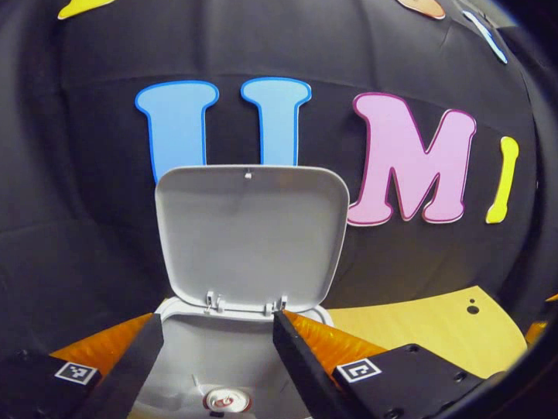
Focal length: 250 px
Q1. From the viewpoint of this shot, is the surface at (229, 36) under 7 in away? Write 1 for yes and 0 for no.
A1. 0

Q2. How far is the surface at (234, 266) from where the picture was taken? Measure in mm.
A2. 268 mm

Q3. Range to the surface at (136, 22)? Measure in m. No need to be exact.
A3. 0.30 m

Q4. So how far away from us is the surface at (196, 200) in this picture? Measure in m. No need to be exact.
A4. 0.22 m

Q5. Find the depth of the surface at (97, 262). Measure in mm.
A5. 503 mm

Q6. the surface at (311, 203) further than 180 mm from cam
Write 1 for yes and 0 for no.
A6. 1

